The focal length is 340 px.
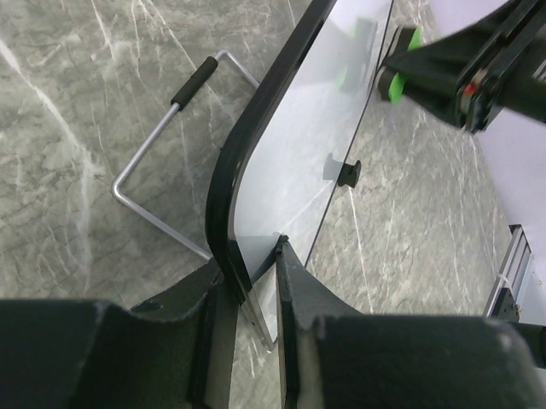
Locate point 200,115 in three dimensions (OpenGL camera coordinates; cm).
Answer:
(-5.5, 7.1, -25.9)

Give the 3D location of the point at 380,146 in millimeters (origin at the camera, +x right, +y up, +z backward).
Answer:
(133, 74, -410)

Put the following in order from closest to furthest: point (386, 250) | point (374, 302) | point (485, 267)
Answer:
point (374, 302) → point (386, 250) → point (485, 267)

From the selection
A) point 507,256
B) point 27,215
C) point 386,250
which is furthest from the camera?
point 507,256

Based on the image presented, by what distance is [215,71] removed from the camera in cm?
27.4

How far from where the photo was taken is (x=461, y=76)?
25.8 cm

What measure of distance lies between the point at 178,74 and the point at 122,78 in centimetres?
4.3

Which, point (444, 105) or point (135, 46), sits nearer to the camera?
point (135, 46)

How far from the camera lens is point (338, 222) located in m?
0.342

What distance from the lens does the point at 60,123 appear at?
0.651 feet

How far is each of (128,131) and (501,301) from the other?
633mm

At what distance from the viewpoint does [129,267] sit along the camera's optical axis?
211mm

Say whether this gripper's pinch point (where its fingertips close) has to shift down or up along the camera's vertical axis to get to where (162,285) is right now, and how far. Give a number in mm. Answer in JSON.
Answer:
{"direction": "down", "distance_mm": 35}

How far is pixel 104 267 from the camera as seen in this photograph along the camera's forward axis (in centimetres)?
20.2

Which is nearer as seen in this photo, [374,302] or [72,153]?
[72,153]

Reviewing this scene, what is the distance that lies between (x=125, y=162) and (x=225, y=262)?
156 mm

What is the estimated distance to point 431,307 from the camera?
17.04 inches

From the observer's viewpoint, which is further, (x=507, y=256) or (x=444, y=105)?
(x=507, y=256)

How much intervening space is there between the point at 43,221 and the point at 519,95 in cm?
34.6

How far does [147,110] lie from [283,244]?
0.159 metres

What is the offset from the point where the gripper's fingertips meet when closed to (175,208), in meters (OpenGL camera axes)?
(-0.062, 0.017, -0.086)

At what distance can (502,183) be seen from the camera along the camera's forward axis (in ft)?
2.232

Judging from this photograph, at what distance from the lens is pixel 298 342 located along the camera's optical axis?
0.045 meters

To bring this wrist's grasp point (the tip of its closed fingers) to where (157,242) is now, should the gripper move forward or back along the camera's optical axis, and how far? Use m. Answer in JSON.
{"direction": "forward", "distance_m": 0.075}

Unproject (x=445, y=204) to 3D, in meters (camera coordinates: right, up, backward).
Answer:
(0.262, 0.003, -0.500)

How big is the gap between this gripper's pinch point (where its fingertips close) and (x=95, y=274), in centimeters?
11.4

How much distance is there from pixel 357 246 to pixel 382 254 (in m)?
0.045
